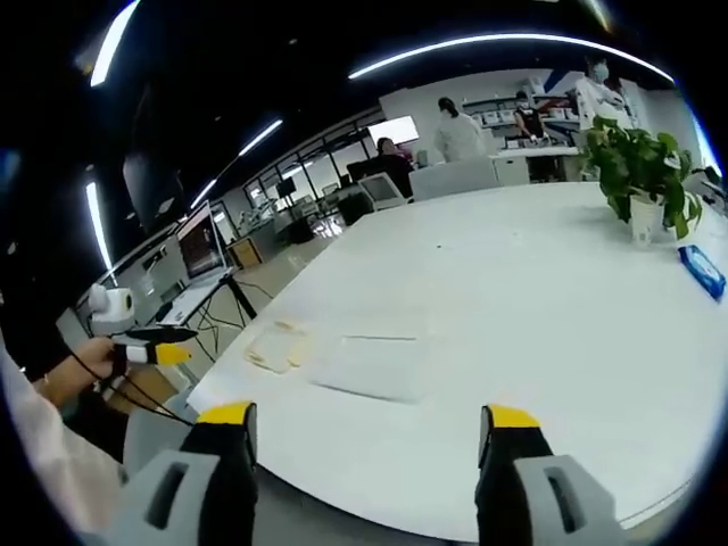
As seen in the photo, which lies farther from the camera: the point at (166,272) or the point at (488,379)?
I think the point at (166,272).
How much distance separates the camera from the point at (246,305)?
896 mm or so.
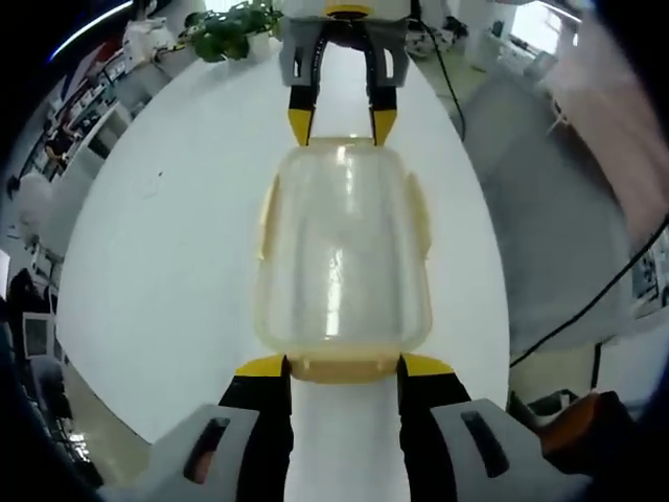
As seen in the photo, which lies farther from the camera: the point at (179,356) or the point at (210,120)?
I think the point at (210,120).
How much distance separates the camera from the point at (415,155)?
301 mm or so.
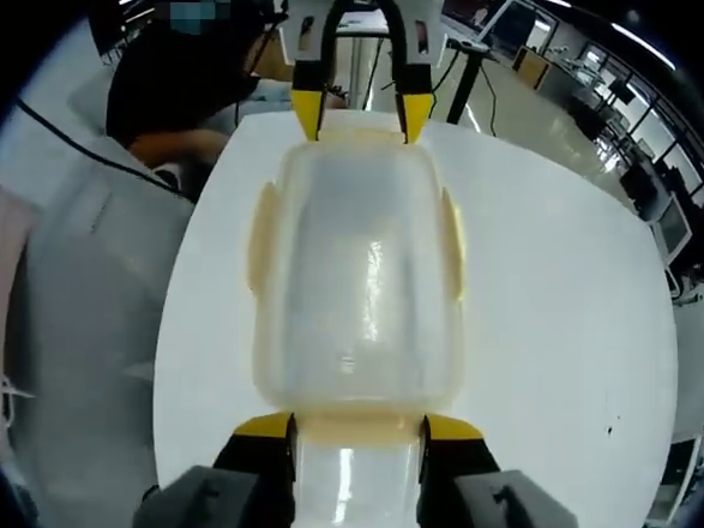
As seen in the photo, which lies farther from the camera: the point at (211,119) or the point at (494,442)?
I think the point at (211,119).
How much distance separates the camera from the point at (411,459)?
162 mm or so.
